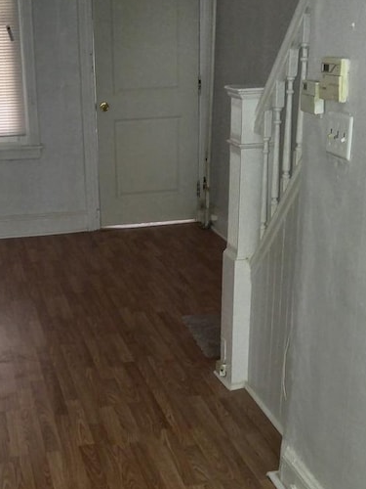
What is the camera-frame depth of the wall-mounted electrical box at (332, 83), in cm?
222.5
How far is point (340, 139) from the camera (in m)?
2.25
